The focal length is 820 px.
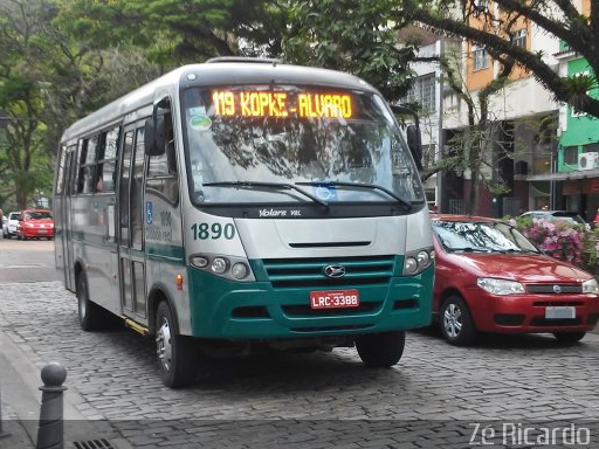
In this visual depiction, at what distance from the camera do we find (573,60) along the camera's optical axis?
94.7 feet

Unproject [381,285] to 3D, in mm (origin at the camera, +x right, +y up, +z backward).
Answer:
(708, -528, -7048)

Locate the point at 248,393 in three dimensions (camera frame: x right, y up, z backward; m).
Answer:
(-0.45, -1.50, -7.25)

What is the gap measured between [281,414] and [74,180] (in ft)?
20.2

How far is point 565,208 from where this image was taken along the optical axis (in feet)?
103

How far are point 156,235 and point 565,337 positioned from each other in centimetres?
536

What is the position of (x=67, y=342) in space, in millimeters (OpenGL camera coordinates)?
(-2881, -1459, -10077)

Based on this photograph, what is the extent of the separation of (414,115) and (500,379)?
2786mm

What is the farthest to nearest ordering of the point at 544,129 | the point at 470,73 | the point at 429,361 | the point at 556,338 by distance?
the point at 470,73 → the point at 544,129 → the point at 556,338 → the point at 429,361

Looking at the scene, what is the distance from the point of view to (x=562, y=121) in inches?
1178

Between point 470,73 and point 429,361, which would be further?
point 470,73

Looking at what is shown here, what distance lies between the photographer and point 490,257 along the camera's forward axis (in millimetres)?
10111

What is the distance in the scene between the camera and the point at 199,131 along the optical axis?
7.10 metres

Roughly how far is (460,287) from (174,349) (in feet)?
12.8

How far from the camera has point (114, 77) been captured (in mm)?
32197

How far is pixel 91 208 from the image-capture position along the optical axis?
1016 cm

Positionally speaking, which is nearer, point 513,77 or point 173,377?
point 173,377

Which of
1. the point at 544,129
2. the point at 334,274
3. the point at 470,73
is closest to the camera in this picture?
the point at 334,274

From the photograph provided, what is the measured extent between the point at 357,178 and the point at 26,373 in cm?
384

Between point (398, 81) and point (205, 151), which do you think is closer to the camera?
point (205, 151)

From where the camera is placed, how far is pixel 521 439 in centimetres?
569

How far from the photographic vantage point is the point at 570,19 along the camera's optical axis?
12611 millimetres

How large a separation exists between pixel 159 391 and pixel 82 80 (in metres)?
30.1
